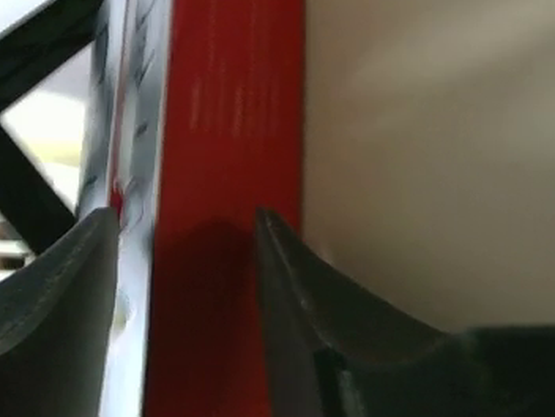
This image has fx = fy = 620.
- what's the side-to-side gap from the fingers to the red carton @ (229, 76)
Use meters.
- 0.012 meters to the right.
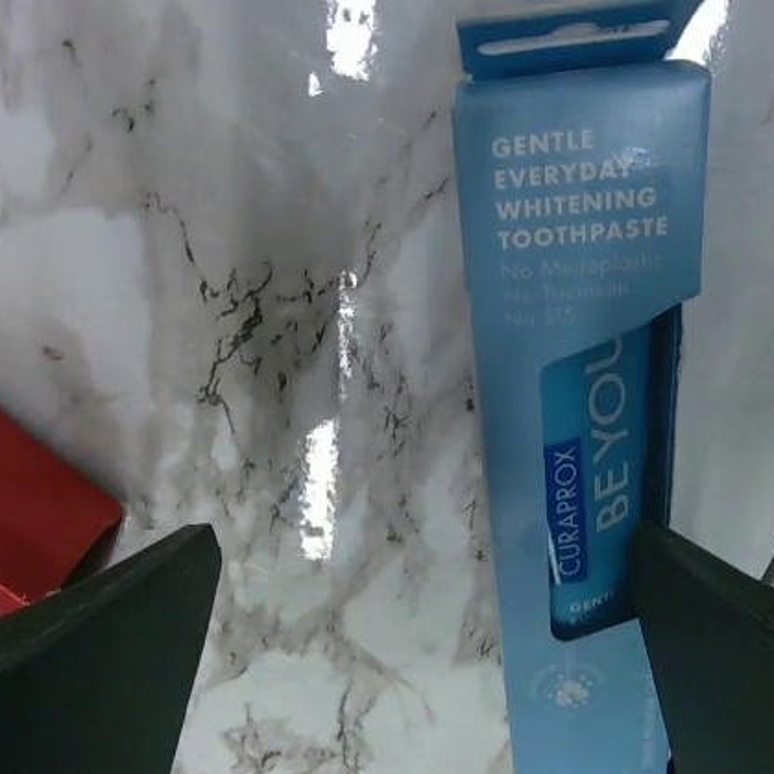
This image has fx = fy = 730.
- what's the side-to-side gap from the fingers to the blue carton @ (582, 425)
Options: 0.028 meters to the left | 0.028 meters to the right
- 0.028 meters to the right
